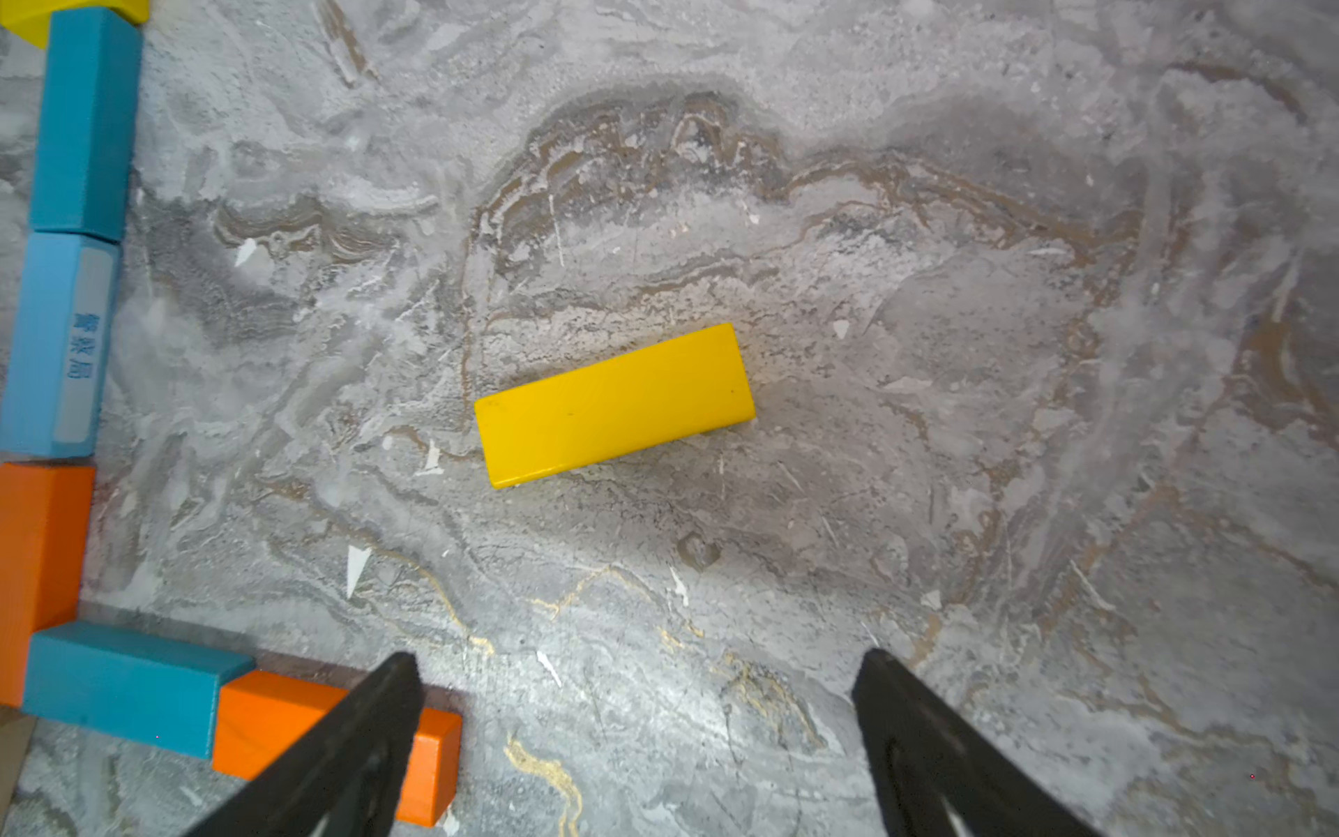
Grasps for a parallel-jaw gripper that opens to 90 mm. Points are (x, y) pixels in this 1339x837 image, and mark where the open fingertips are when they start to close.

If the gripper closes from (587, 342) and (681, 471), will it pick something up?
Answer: Yes

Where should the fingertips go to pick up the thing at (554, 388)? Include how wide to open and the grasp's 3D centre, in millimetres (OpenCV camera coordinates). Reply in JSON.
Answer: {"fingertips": [[599, 336], [635, 488]], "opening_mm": 52, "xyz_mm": [-9, 0, 166]}

